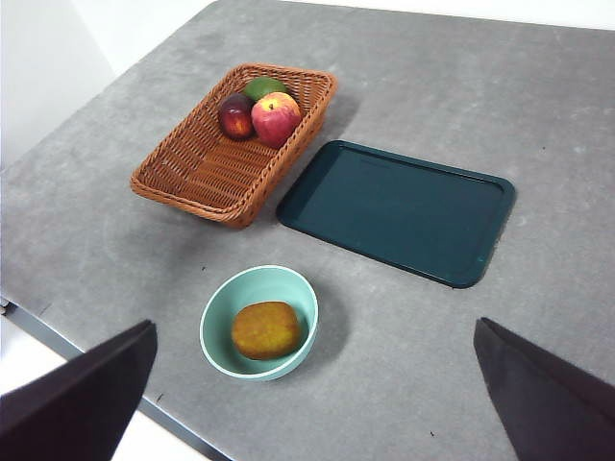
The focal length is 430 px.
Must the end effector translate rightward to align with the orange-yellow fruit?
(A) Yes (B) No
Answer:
B
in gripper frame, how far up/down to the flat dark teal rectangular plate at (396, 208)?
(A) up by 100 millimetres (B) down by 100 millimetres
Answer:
B
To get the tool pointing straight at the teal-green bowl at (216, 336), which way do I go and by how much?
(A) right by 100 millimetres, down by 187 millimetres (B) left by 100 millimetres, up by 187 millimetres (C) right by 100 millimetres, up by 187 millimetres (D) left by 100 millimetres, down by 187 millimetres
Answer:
D
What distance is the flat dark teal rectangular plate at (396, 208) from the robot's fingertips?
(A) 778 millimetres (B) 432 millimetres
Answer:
B
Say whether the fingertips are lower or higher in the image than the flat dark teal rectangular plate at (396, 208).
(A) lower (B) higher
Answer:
A
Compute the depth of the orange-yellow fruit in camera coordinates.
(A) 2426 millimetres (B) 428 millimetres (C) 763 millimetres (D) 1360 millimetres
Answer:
B
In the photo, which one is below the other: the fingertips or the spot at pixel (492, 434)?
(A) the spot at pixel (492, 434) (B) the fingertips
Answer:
A
